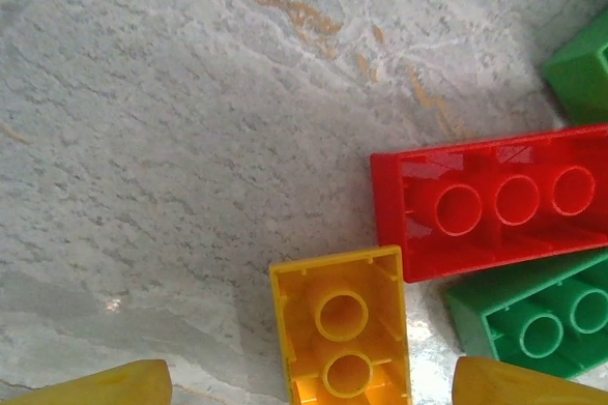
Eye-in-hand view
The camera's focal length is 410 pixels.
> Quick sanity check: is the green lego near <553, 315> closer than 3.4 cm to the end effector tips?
Nope
